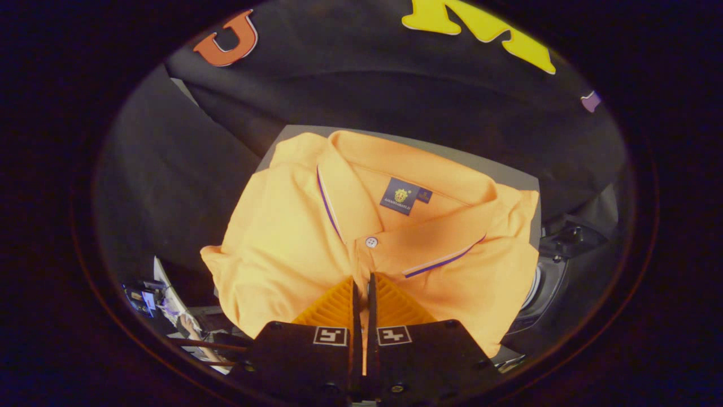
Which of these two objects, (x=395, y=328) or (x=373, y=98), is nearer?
(x=395, y=328)

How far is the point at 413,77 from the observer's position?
0.24 meters

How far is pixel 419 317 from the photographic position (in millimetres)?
82

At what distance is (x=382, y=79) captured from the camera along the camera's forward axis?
0.26 metres

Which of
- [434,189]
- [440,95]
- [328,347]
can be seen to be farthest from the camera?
[440,95]

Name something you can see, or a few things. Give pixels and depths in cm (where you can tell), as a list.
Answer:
- single pale button [371,242]
- folded orange polo shirt [294,237]
- dark label [400,195]: 19.7 cm

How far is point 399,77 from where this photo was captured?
24.6 cm

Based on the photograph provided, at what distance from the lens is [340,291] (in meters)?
0.12

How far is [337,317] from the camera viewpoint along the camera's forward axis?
0.280 feet

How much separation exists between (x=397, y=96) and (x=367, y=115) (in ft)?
0.30

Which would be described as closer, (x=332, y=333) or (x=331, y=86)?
(x=332, y=333)

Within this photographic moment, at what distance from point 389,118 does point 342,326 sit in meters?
0.43

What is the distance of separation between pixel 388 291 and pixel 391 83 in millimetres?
371

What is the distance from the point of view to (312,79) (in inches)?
10.50

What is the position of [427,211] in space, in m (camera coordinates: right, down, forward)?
(0.064, 0.001, 0.188)

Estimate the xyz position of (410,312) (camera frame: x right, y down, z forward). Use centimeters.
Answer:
(2.5, 6.7, 8.9)

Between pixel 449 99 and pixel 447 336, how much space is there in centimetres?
40.6

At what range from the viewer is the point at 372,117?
1.235 ft
